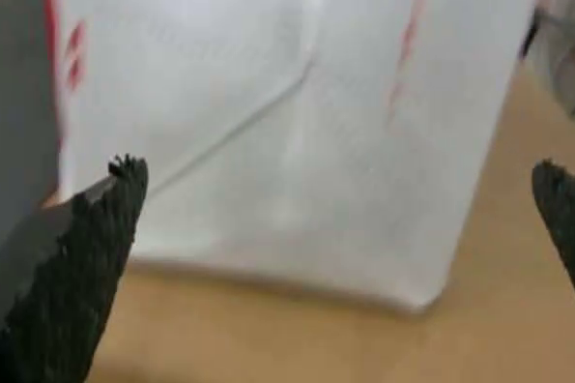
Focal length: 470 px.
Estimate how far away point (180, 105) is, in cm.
21.2
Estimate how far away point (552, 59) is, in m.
1.938
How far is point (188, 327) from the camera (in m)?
0.227
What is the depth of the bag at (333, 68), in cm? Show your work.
True size ≈ 21.1 cm
Opposite edges: (55, 68), (512, 68)
Apparent size = 512 − 55 = 457 px
Distance = focal length × true size ÷ apparent size = 470 × 21.1 ÷ 457 = 21.7 cm
